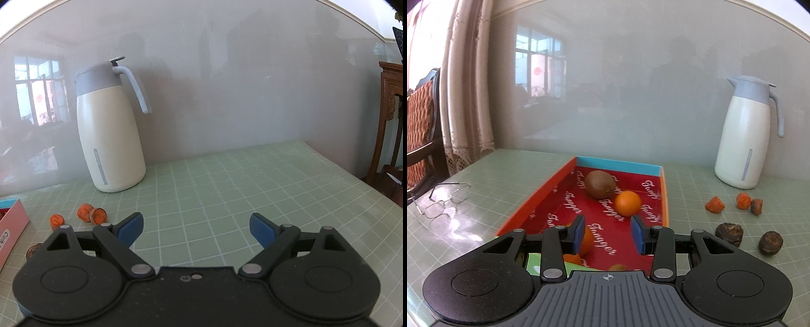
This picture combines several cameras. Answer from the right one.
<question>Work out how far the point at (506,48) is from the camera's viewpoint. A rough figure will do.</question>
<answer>It's 47 cm away.</answer>
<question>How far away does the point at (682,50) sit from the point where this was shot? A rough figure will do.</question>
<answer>Somewhere near 38 cm.</answer>
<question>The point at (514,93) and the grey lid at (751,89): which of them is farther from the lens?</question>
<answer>I'd go with the point at (514,93).</answer>
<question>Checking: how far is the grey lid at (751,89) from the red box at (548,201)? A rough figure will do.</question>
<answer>Somewhere around 46 cm.</answer>
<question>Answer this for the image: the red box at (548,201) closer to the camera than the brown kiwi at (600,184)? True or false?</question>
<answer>True.</answer>
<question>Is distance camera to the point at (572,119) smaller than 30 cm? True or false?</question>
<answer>False.</answer>
